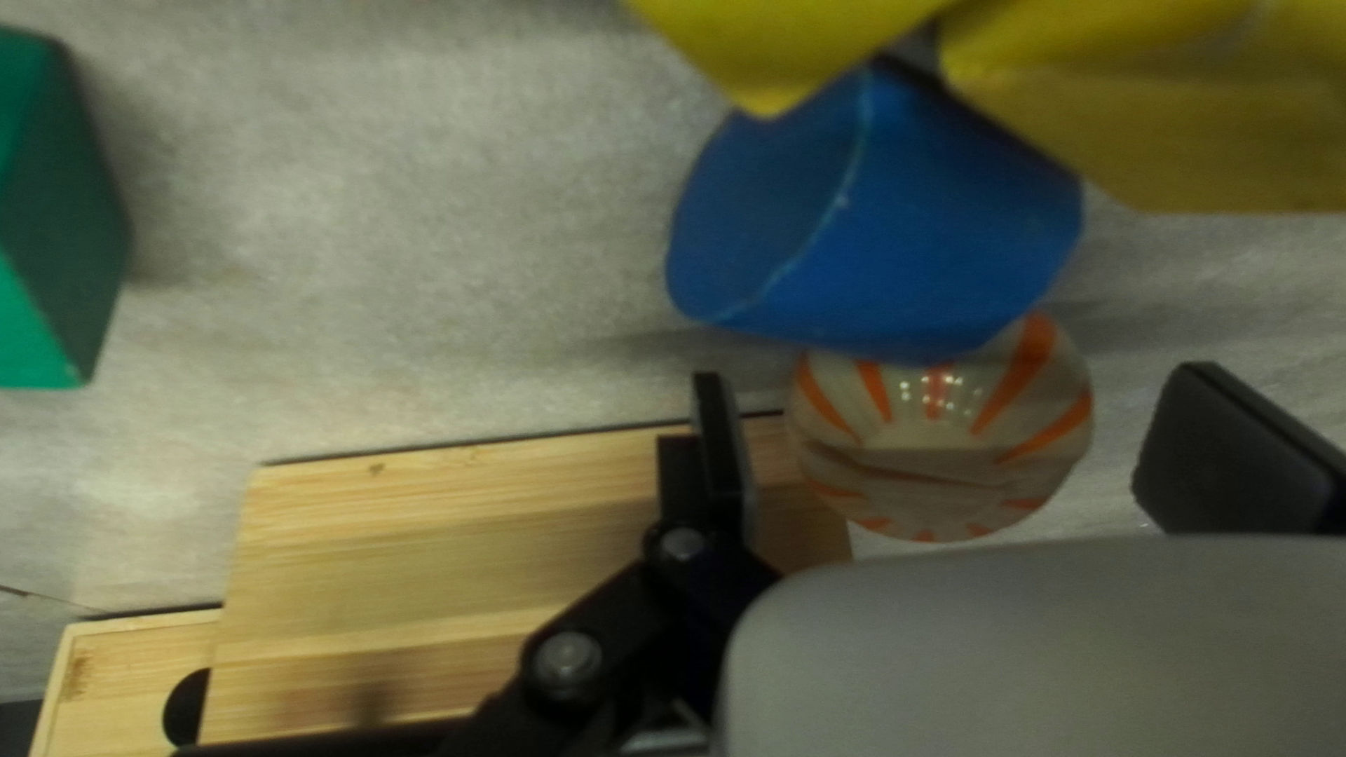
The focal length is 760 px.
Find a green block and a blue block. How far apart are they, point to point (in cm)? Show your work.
Green block: pixel (57, 211), depth ~ 9.0 cm
Blue block: pixel (899, 226), depth ~ 8.8 cm
Offset in the image plane ~ 10.0 cm
Depth offset = 9.0 - 8.8 = 0.2 cm
Distance = sqrt(offset in the image plane**2 + depth offset**2) = sqrt(10.0**2 + 0.2**2) = 10.0 cm
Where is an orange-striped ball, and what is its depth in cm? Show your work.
Location: (932, 457)
Edge pixels: (798, 462), (1092, 410)
Size in the image = sqrt((1092 - 798)**2 + (462 - 410)**2) = 299 px
Real size ~ 5.2 cm
Distance from the camera = focal length * real size / size in the image = 760 * 5.2 / 299 = 13.2 cm
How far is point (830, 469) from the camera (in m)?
0.14
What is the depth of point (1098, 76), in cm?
6.5
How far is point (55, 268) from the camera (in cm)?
9.1
